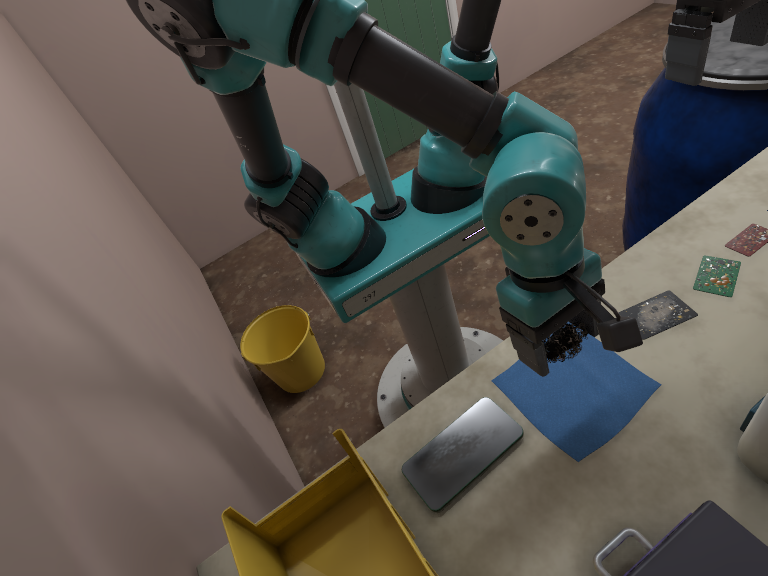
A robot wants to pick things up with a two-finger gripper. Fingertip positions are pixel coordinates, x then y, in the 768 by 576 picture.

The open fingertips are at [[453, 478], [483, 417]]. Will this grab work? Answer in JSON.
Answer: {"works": false, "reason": "too_narrow"}

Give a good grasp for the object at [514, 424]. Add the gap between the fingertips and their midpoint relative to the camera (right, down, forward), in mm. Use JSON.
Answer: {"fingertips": [[439, 427], [488, 480]], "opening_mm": 90, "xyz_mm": [98, 206, 574]}

